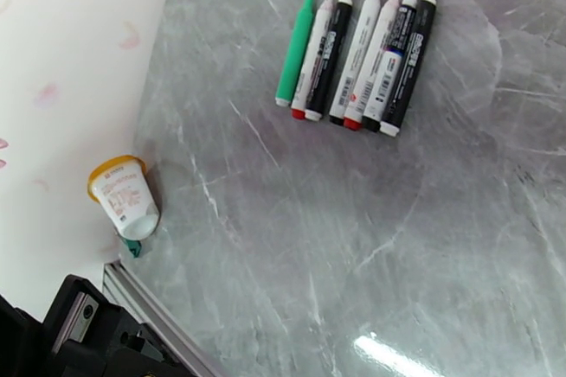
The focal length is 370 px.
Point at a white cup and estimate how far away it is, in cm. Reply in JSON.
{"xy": [124, 197], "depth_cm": 49.9}
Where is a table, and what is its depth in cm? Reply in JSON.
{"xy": [405, 274], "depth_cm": 24.3}
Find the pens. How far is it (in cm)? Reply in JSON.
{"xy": [356, 54], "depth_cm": 25.1}
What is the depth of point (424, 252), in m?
0.230
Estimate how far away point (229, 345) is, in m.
0.402
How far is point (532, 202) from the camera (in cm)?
16.7
